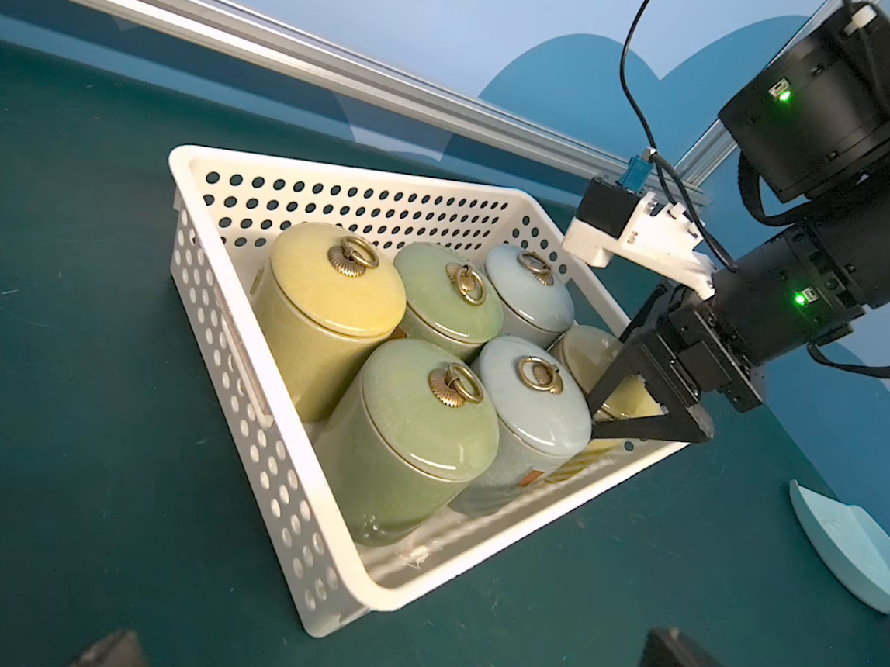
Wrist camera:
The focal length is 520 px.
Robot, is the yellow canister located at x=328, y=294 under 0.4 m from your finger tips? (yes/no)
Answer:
Yes
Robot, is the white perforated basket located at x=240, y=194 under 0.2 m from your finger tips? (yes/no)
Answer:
No
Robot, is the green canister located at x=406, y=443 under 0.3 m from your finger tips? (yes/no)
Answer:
Yes
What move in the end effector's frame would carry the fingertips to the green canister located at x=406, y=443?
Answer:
Right: 0.005 m / down: 0.055 m / forward: 0.126 m
